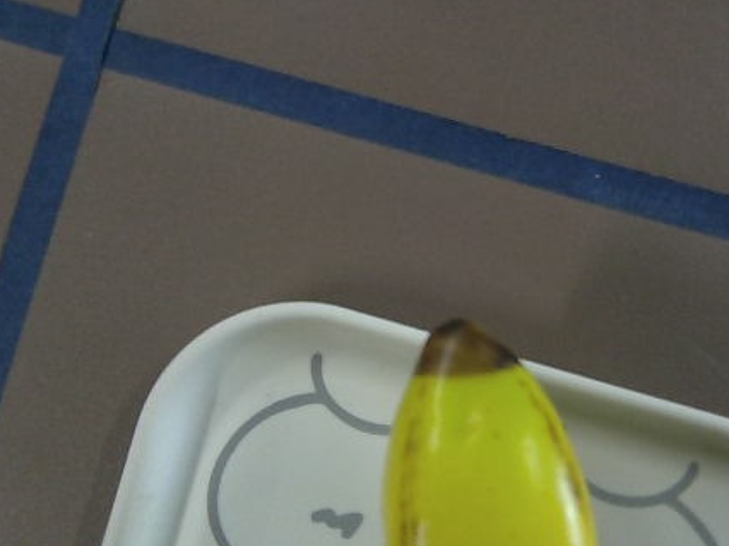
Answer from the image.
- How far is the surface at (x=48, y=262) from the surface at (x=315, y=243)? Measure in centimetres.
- They're about 6.1 cm apart.
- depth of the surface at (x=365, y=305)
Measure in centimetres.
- Maybe 17.7 cm.
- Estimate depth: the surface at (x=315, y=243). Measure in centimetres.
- The depth is 18.0 cm.
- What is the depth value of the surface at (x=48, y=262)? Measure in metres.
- The camera is 0.186 m from the surface at (x=48, y=262).
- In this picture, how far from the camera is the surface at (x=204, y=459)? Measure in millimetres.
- It's roughly 176 mm from the lens.
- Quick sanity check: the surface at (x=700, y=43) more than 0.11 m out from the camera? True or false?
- true
